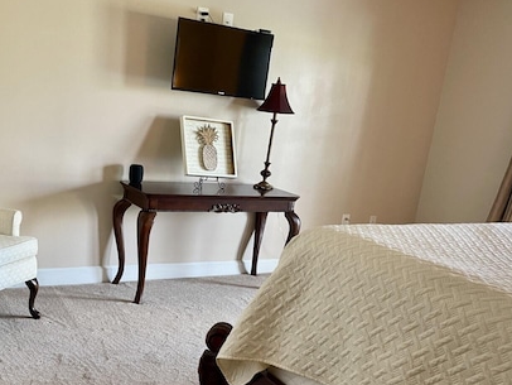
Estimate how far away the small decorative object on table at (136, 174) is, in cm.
372.9
